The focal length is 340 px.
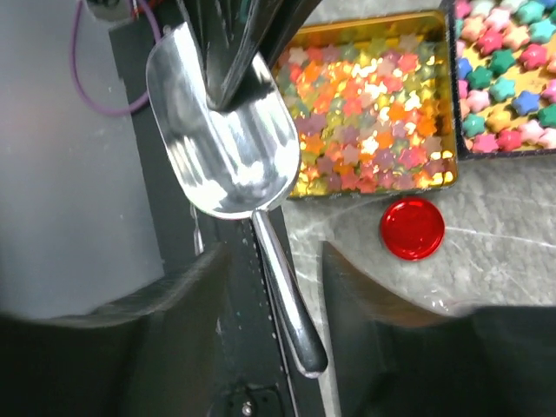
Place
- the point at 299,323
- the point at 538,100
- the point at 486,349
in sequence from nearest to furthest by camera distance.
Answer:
1. the point at 486,349
2. the point at 299,323
3. the point at 538,100

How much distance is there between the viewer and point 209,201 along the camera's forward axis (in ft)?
0.52

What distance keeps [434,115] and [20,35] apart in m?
0.53

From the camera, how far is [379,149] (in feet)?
1.18

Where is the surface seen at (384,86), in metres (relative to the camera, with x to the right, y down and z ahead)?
(0.106, -0.128, 0.362)

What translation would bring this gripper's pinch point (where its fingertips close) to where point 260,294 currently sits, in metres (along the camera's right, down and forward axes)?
(-0.022, 0.081, 0.239)

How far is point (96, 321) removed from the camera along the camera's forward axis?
0.205 ft

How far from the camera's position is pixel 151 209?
0.41 metres

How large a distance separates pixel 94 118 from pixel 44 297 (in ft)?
0.78

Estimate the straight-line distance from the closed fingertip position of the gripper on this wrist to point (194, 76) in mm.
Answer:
101

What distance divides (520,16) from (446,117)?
13.1 centimetres

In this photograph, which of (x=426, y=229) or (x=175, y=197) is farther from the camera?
(x=175, y=197)

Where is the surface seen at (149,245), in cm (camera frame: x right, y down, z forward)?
(-16.2, 4.7, 40.9)

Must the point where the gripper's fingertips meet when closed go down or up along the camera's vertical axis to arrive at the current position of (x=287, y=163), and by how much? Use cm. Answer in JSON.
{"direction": "up", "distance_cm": 3.8}

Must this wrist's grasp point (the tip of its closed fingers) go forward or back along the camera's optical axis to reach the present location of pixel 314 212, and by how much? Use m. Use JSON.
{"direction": "forward", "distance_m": 0.233}

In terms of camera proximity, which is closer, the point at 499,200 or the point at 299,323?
the point at 299,323

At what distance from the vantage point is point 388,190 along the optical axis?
0.35m

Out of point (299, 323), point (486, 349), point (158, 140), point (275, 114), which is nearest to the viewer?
point (486, 349)

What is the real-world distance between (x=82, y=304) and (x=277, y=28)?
0.42 metres

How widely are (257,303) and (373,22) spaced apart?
319mm

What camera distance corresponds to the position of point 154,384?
7.0cm

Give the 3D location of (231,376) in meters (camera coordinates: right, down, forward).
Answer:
(-0.061, 0.195, 0.389)

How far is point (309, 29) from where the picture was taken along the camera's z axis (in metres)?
0.34

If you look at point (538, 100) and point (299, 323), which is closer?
point (299, 323)

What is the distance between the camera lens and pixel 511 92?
332 mm

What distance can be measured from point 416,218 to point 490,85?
0.507 ft

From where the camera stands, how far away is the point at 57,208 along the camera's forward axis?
0.43 m
